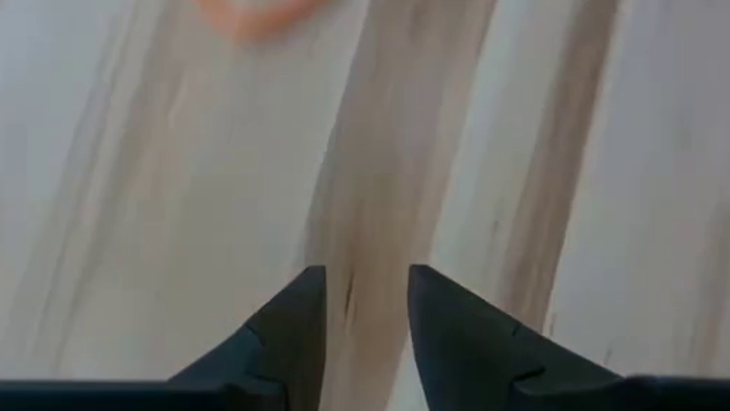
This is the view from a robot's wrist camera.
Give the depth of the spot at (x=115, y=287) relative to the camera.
152 mm

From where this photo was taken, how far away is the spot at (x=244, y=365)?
60 mm

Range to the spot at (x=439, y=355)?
85 mm

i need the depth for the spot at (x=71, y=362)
148 mm

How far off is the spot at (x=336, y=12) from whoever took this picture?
169 mm

